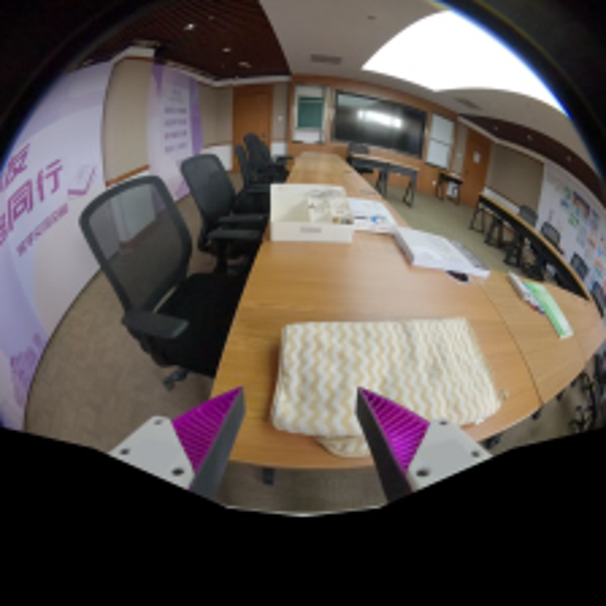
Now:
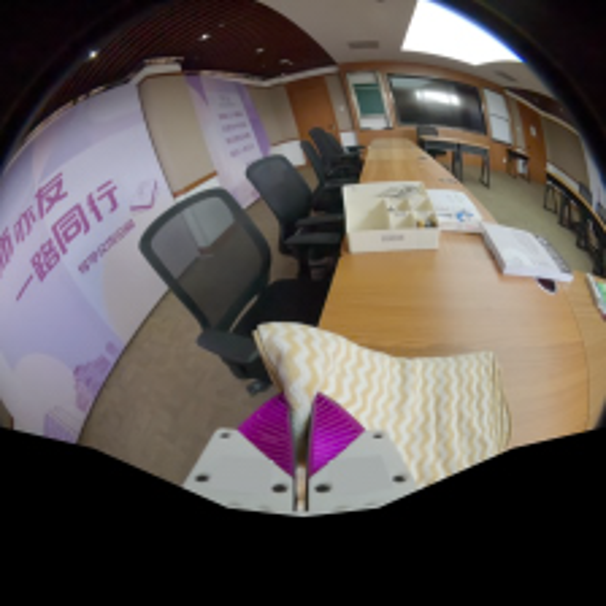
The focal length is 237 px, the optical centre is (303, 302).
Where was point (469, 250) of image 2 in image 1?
[380, 246]
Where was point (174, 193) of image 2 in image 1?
[107, 182]
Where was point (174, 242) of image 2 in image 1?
[109, 222]
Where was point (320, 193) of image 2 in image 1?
[243, 196]
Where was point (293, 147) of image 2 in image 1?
[224, 151]
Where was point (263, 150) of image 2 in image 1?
[195, 150]
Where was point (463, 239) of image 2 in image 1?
[376, 238]
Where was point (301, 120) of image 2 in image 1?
[238, 125]
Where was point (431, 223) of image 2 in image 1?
[347, 220]
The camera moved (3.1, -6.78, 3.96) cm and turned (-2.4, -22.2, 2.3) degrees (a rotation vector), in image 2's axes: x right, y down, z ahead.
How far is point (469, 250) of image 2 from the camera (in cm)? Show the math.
Match in image 1: (380, 246)
Lens distortion: too large to triangulate
Depth ≈ 44.7 cm
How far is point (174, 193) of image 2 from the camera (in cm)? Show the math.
Match in image 1: (107, 182)
Lens distortion: too large to triangulate
Depth ≈ 194.9 cm
